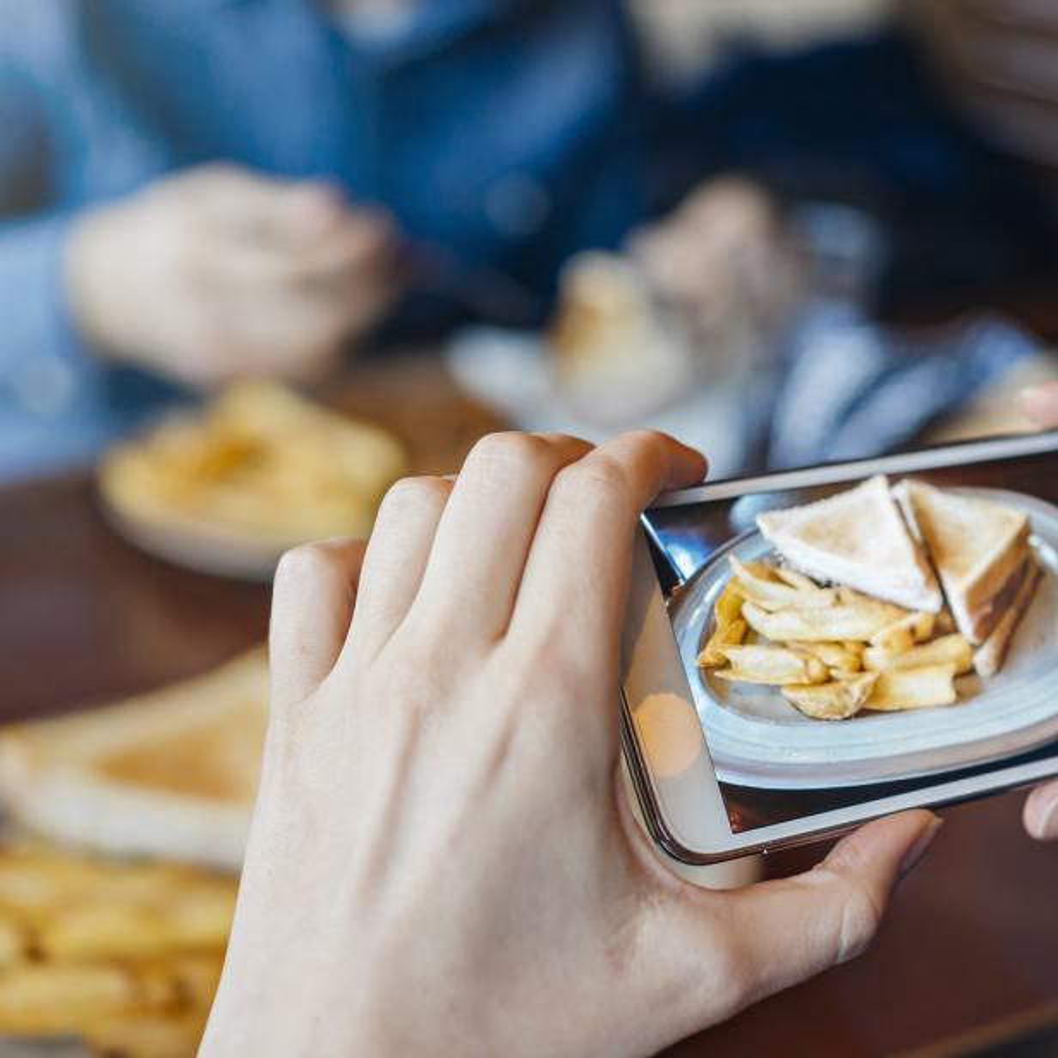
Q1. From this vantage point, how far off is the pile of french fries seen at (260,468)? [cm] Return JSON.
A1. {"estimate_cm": 120}

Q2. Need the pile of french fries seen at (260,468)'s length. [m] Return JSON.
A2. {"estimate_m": 0.19}

